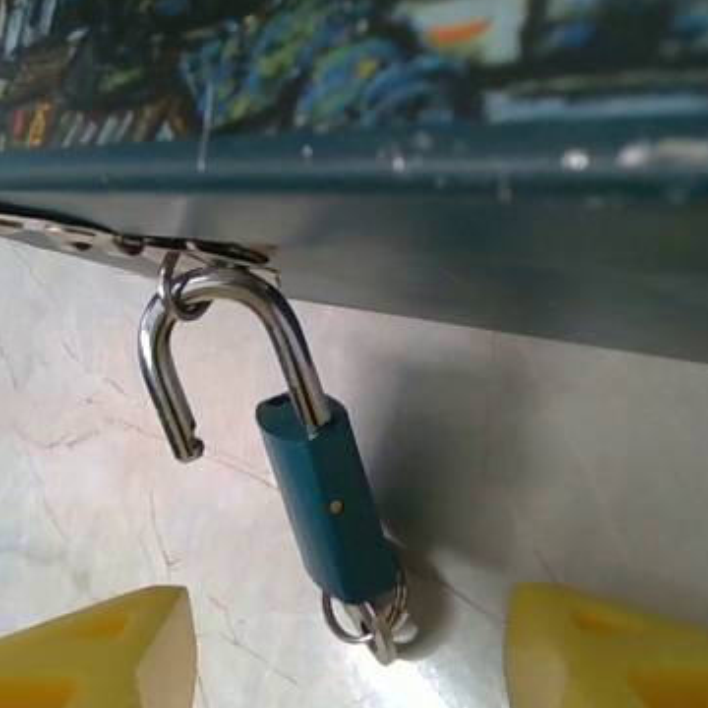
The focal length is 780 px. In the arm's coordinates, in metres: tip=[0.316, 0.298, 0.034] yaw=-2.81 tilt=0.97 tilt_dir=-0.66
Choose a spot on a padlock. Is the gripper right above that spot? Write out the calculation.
Padlock: at (325, 498)
Going straight down, the gripper lands at: (453, 614)
Offset right in the image ≈ -0.001 m
Offset up in the image ≈ 0.014 m
Image right, in the arm's axes = (cos(yaw), sin(yaw)) = (cos(-2.81), sin(-2.81)) = (-0.946, -0.326)
Image up, in the arm's axes = (-sin(yaw), cos(yaw)) = (0.326, -0.946)
Move = offset right * image right + offset up * image up = -0.001 * (-0.946, -0.326) + 0.014 * (0.326, -0.946) = (0.006, -0.013) m
Target = tip + move = (0.316, 0.298) + (0.006, -0.013) = (0.322, 0.285) m
Distance to move = sqrt(0.006^2 + (-0.013)^2) = 0.014 m
Lined up (within 0.02 m)? 0.014 < 0.02, so yes
